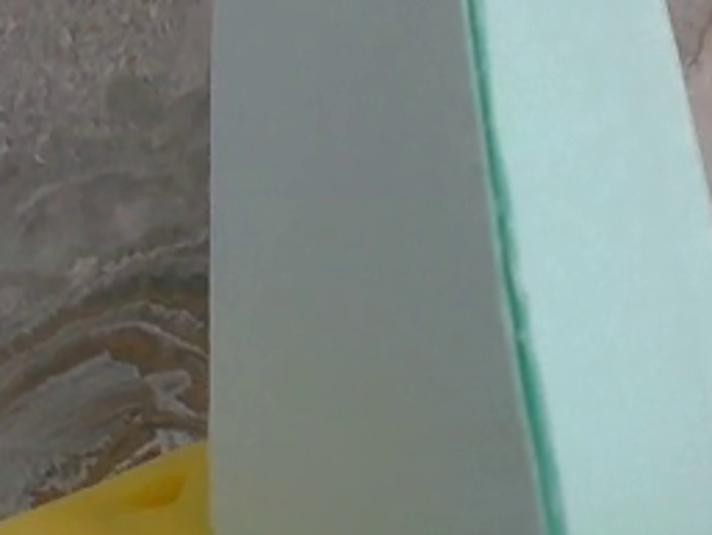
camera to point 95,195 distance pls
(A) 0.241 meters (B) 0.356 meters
(A)
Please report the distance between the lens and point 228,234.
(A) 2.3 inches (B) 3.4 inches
(B)
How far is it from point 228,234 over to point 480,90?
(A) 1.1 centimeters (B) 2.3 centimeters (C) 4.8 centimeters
(B)
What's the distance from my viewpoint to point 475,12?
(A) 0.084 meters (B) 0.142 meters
(A)
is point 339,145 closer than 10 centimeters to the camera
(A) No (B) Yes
(B)
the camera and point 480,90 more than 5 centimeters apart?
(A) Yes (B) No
(A)
